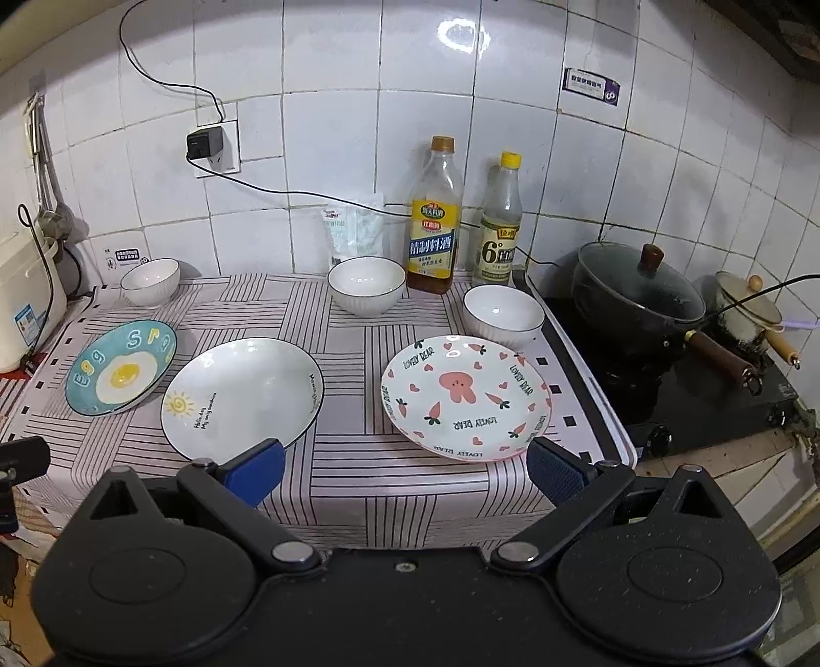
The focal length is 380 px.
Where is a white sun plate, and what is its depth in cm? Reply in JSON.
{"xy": [242, 398], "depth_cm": 44.1}
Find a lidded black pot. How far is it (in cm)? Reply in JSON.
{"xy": [636, 294], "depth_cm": 50.6}
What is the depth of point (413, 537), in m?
0.418
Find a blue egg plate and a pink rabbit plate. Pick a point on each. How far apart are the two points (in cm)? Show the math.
Blue egg plate: at (122, 374), depth ≈ 45.0 cm
Pink rabbit plate: at (465, 398), depth ≈ 46.0 cm
Gap in the image plane ≈ 49.3 cm
Depth gap = 46.0 - 45.0 = 1.0 cm
Straight-line distance = √(gap in the image plane² + depth gap²) = √(49.3² + 1.0²) = 49.3 cm
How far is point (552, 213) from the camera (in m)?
0.656
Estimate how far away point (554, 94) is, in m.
0.495
